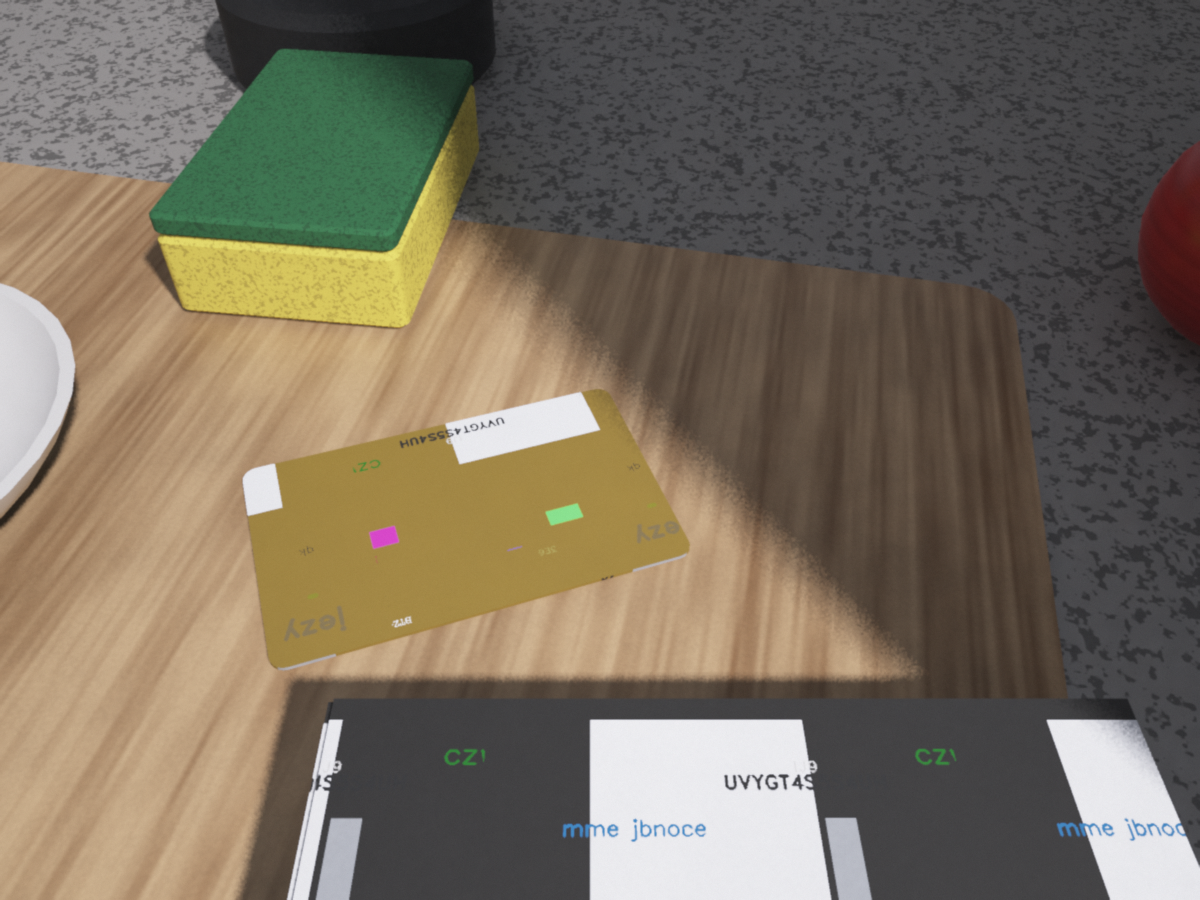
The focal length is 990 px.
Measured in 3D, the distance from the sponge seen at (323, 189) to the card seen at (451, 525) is 10 centimeters.
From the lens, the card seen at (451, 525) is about 21 centimeters away.
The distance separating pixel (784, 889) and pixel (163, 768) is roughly 11 centimeters.
